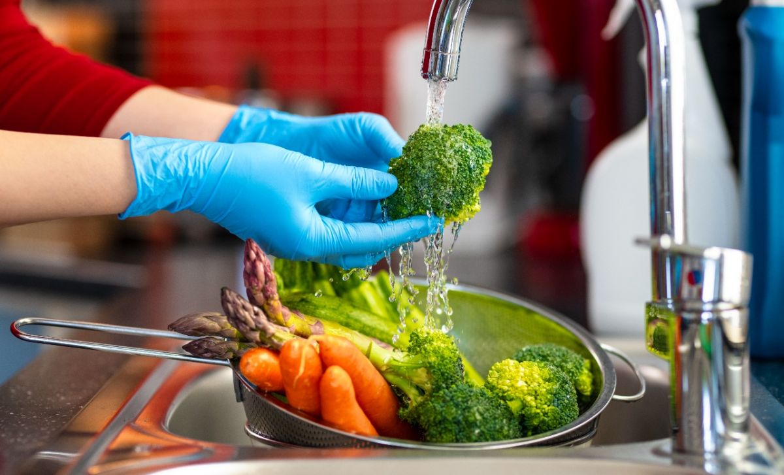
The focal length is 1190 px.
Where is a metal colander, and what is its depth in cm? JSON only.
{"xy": [472, 332], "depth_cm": 101.6}
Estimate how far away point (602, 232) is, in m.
1.145
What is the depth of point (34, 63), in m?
1.104
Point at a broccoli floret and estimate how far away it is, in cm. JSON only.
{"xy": [444, 393], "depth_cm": 82.6}
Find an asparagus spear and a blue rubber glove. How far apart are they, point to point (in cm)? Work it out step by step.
Asparagus spear: at (282, 313), depth ≈ 85.6 cm
Blue rubber glove: at (268, 197), depth ≈ 89.1 cm
Gap in the image plane ≈ 8.5 cm
Depth gap = 89.1 − 85.6 = 3.5 cm
Straight-line distance = √(gap in the image plane² + depth gap²) = √(8.5² + 3.5²) = 9.2 cm
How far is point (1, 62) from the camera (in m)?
1.089
